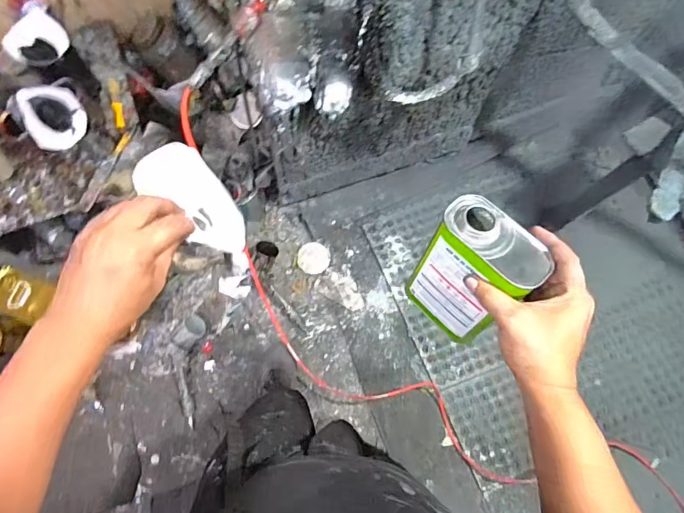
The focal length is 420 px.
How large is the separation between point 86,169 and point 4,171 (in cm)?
18.5

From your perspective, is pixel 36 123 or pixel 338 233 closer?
pixel 36 123

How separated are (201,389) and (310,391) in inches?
13.95

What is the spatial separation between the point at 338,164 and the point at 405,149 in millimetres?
242

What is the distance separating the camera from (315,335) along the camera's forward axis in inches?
56.46

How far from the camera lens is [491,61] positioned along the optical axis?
1.11 meters

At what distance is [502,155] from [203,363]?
4.266 feet

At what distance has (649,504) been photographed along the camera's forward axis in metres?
1.35

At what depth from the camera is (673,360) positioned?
1.46 metres

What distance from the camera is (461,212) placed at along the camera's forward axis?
0.44 meters

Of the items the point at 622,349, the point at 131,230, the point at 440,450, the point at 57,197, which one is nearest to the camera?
the point at 131,230

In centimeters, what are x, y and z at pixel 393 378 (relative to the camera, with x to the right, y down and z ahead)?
(16.6, 40.2, 140.8)

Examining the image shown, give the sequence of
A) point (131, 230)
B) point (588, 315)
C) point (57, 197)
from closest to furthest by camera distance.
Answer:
1. point (131, 230)
2. point (588, 315)
3. point (57, 197)

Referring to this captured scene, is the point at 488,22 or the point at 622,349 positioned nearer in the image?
the point at 488,22

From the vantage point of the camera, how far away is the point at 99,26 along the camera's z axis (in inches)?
44.73

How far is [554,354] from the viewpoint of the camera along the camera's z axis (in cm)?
40.2

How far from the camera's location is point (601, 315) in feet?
4.91

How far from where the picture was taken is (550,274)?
43.1 centimetres

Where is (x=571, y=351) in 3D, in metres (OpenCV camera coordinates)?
(0.207, 0.086, 0.402)

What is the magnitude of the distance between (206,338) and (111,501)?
1.820ft

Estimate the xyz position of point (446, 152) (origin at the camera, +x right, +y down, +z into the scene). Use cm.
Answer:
(36.7, -36.8, 153.0)

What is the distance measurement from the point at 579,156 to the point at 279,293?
1.25 metres

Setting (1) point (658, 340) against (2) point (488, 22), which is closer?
(2) point (488, 22)
